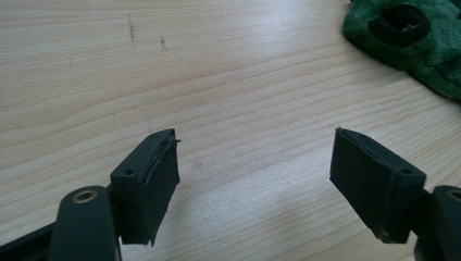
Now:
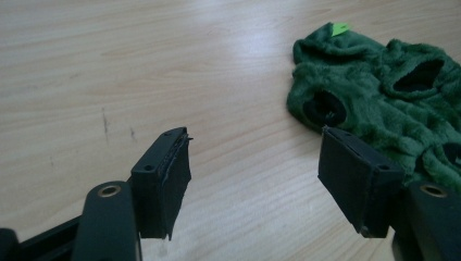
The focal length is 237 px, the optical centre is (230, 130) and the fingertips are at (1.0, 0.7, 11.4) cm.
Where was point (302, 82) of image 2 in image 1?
[364, 3]
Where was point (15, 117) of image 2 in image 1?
[29, 14]
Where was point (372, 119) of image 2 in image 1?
[455, 44]
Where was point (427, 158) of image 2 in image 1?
out of view
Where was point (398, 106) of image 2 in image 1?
out of view
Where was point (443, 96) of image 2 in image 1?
out of view
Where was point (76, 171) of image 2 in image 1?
[98, 73]
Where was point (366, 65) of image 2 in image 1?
out of view
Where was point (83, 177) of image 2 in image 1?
[105, 80]
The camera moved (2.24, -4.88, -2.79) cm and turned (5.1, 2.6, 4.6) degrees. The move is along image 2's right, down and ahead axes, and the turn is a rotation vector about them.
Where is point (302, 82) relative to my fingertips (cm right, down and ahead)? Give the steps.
Match in image 1: (364, 3)
Lens distortion: small
Without the rotation = (364, 3) rotated by (-5.1, -2.6, -4.6) degrees = (336, 22)
Shift in y = 22 - 82 = -60 px
Pixels from centre = 22 - 130 = -108 px
Depth = (focal length * move down - pixels from centre * move ahead) / shift = (237 * (-4.88) - (-108) * (-2.79)) / (-60) = (-1156.56 - 301.32) / (-60) = -1457.88 / (-60) = 24.3 cm
Right of the camera = (x - centre x) * depth / focal length = (302 - 230) * 24.3 / 237 = 7.4 cm
Down from the camera = (y - centre y) * depth / focal length = (82 - 130) * 24.3 / 237 = -4.9 cm
From the fingertips = (right, down, depth) - fingertips = (7.4, -4.9, 24.3) - (1.0, 0.7, 11.4) = (6.4, -5.6, 12.9) cm
Between the fingers? no
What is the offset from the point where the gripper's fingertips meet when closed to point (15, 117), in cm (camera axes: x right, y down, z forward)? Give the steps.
Match in image 1: (29, 14)
Lens distortion: small
Without the rotation = (29, 14) rotated by (-5.1, -2.6, -4.6) degrees = (10, 52)
Shift in y = 52 - 117 = -65 px
Pixels from centre = 52 - 130 = -78 px
Depth = (focal length * move down - pixels from centre * move ahead) / shift = (237 * (-4.88) - (-78) * (-2.79)) / (-65) = (-1156.56 - 217.62) / (-65) = -1374.18 / (-65) = 21.1 cm
Right of the camera ≈ -19.4 cm
Down from the camera ≈ -1.2 cm
From the fingertips = (right, down, depth) - fingertips = (-19.4, -1.2, 21.1) - (1.0, 0.7, 11.4) = (-20.4, -1.9, 9.7) cm
Between the fingers? no
